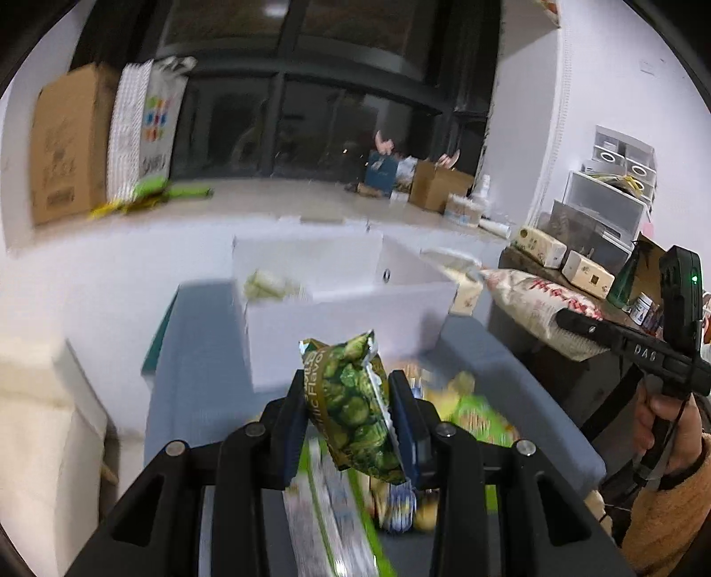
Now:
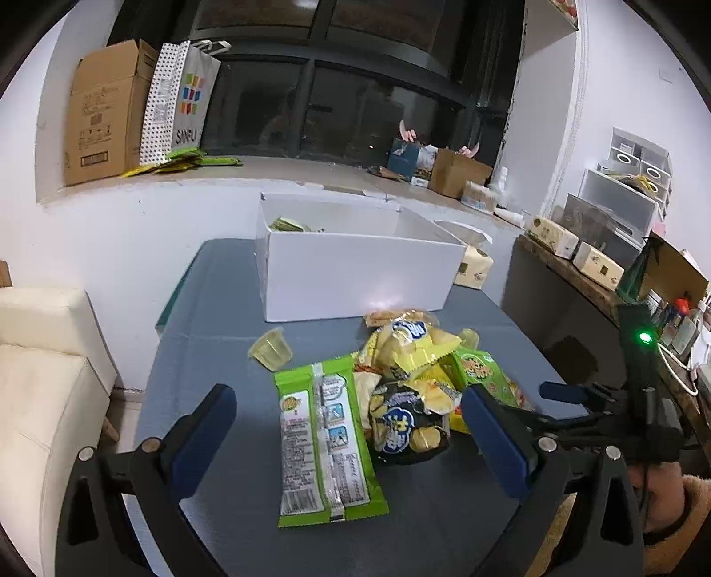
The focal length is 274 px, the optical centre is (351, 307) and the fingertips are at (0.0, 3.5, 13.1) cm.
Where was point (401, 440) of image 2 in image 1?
[405, 522]
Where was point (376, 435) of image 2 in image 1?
[380, 513]
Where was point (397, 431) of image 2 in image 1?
[401, 513]
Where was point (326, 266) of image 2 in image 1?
[310, 334]
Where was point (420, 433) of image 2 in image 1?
[422, 516]
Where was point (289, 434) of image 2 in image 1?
[295, 519]
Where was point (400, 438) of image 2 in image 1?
[404, 520]
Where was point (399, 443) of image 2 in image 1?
[403, 525]
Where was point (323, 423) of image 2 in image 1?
[327, 508]
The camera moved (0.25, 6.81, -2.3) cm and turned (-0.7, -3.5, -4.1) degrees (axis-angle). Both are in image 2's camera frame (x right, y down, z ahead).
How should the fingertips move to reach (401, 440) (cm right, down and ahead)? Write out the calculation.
In image 1: (405, 522)
Lens distortion: too large to triangulate
Estimated depth ≈ 18.4 cm
Right of the camera ≈ 3.8 cm
Down from the camera ≈ 9.9 cm
Offset = (right, down, depth) - fingertips = (3.8, 9.9, 18.4) - (0.0, 3.5, 13.1) = (3.8, 6.4, 5.3) cm
If I closed now, would that point be between the fingertips? no
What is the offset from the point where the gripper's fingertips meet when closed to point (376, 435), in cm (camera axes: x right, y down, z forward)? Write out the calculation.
In image 1: (380, 513)
Lens distortion: too large to triangulate
Estimated depth ≈ 20.5 cm
Right of the camera ≈ 2.1 cm
Down from the camera ≈ 10.5 cm
Offset = (right, down, depth) - fingertips = (2.1, 10.5, 20.5) - (0.0, 3.5, 13.1) = (2.1, 7.0, 7.4) cm
If I closed now, would that point be between the fingertips? no
